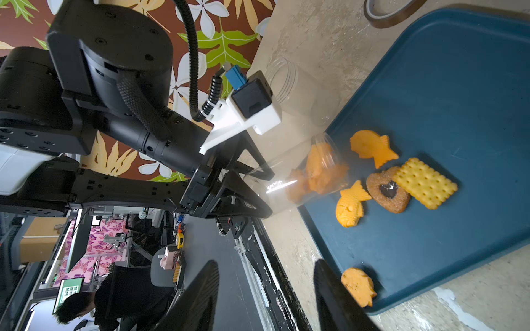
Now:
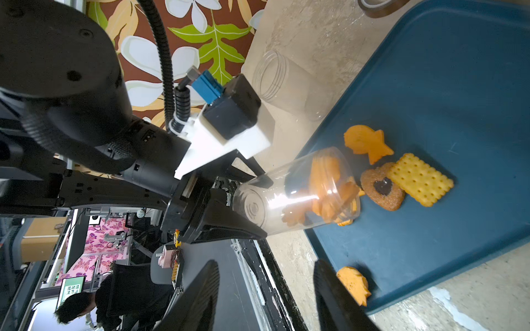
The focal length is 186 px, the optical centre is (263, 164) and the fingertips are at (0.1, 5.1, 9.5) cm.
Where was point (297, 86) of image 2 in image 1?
[304, 92]
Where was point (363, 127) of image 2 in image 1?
[368, 132]
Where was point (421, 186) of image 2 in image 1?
[426, 189]
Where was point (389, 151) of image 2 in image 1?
[395, 155]
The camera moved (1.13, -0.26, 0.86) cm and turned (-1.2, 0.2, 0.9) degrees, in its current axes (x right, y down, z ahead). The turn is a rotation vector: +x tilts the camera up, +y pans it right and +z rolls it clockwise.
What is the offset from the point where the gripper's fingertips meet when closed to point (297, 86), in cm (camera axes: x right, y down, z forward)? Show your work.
Same point in image 1: (304, 92)
Lens distortion: small
With the camera's turn undone = (304, 92) rotated by (1.2, -0.2, -0.9) degrees = (302, 87)
Shift in x = 302 - 297 = 5 px, too small to triangulate
Depth by eye ~ 26.1 cm
Right of the camera ~ 4.7 cm
Down from the camera ~ -10.3 cm
Offset = (right, down, depth) - fingertips = (4.7, -10.3, 26.1) - (0.1, 5.1, 9.5) = (4.6, -15.4, 16.6) cm
Between the fingers? no
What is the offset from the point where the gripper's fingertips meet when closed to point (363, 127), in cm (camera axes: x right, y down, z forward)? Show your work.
Same point in image 1: (368, 132)
Lens distortion: small
With the camera's turn undone = (368, 132) rotated by (1.2, -0.2, -0.9) degrees = (367, 126)
Shift in x = 367 - 363 = 4 px, too small to triangulate
Depth by eye ~ 24.0 cm
Right of the camera ~ 12.8 cm
Down from the camera ~ -4.6 cm
Offset = (right, down, depth) - fingertips = (12.8, -4.6, 24.0) - (0.1, 5.1, 9.5) = (12.7, -9.7, 14.5) cm
Between the fingers? no
